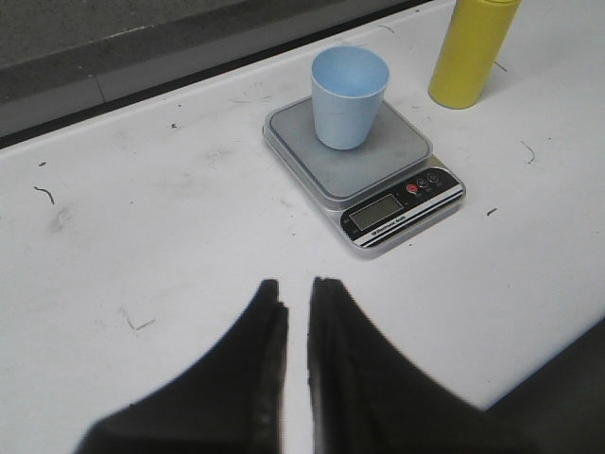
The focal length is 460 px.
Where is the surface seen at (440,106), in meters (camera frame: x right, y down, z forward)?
(0.174, -0.126, 0.591)

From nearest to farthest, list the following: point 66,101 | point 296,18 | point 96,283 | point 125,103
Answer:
point 96,283 < point 66,101 < point 125,103 < point 296,18

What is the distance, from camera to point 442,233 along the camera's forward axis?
1.558 ft

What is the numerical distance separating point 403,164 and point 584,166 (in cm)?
22.6

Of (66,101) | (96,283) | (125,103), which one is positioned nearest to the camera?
(96,283)

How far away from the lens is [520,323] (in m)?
0.418

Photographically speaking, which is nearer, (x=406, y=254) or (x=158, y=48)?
(x=406, y=254)

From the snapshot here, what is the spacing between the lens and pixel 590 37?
692 millimetres

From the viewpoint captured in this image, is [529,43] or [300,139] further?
[529,43]

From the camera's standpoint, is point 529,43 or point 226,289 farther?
point 529,43

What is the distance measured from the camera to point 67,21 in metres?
0.508

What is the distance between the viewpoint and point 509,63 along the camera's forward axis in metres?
0.648

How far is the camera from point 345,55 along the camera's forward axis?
459 mm

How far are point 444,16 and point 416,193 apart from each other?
14.88 inches

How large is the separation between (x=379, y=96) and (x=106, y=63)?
30.8 centimetres

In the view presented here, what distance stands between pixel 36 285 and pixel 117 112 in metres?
0.232

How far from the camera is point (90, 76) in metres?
0.521

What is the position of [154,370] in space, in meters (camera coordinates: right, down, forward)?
(-0.122, 0.135, 0.384)

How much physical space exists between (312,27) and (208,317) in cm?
43.6

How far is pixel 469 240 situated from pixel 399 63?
0.289m

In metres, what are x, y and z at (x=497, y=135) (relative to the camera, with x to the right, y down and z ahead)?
(0.235, -0.085, 0.563)

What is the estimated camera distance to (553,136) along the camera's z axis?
56.5cm

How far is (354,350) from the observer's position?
0.084 m
